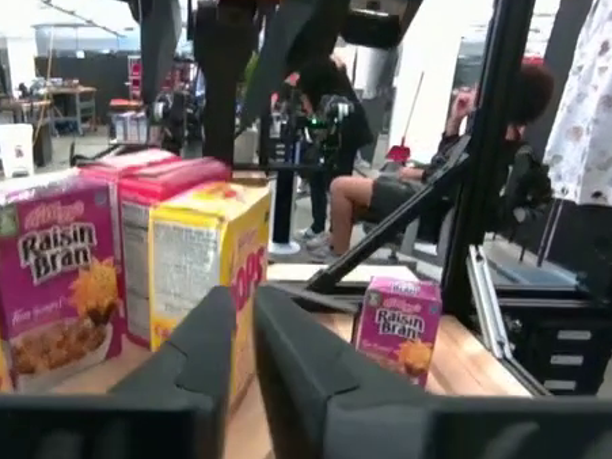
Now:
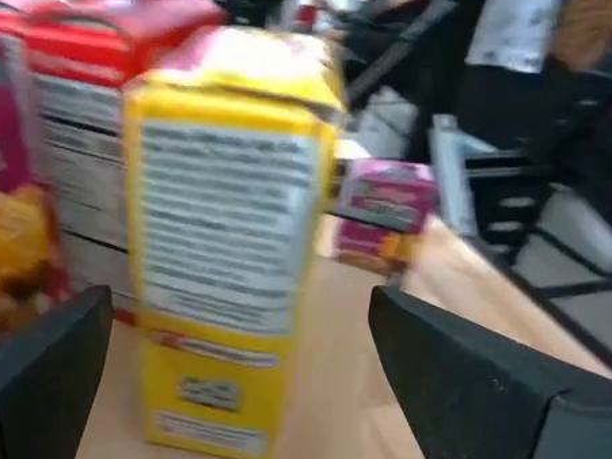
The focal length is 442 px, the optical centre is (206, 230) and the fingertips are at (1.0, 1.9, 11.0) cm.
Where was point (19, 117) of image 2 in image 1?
[112, 222]
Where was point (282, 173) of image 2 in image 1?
[207, 244]
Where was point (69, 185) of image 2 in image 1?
[132, 261]
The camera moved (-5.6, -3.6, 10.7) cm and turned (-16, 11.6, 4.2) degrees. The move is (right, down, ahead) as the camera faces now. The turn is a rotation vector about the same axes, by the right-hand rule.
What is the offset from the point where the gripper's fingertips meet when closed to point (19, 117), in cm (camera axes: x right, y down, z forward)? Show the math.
Match in image 1: (112, 222)
Lens distortion: small
Without the rotation = (112, 222) rotated by (16, -11.6, -4.2) degrees = (0, 101)
Shift in x = 0 − 19 = -19 px
Pixels from centre = 0 − 206 = -206 px
Depth = (focal length × move right − pixels from centre × move ahead) / shift = (442 × (-5.6) − (-206) × 10.7) / (-19) = (-2475.2 − (-2204.2)) / (-19) = -271 / (-19) = 14.3 cm
Right of the camera = (x − centre x) × depth / focal length = (19 − 206) × 14.3 / 442 = -6.0 cm
Down from the camera = (y − centre y) × depth / focal length = (117 − 230) × 14.3 / 442 = -3.7 cm
Offset = (right, down, depth) − fingertips = (-6.0, -3.7, 14.3) − (1.0, 1.9, 11.0) = (-7.0, -5.6, 3.3) cm
Between the fingers? no
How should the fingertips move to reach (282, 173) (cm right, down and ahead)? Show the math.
Match in image 1: (207, 244)
Lens distortion: small
Without the rotation = (207, 244) rotated by (16, -11.6, -4.2) degrees = (111, 120)
Shift in x = 111 − 282 = -171 px
Pixels from centre = 111 − 206 = -95 px
Depth = (focal length × move right − pixels from centre × move ahead) / shift = (442 × (-5.6) − (-95) × 10.7) / (-171) = (-2475.2 − (-1016.5)) / (-171) = -1458.7 / (-171) = 8.5 cm
Right of the camera = (x − centre x) × depth / focal length = (282 − 206) × 8.5 / 442 = 1.5 cm
Down from the camera = (y − centre y) × depth / focal length = (173 − 230) × 8.5 / 442 = -1.1 cm
Offset = (right, down, depth) − fingertips = (1.5, -1.1, 8.5) − (1.0, 1.9, 11.0) = (0.5, -3.0, -2.5) cm
Between the fingers? no
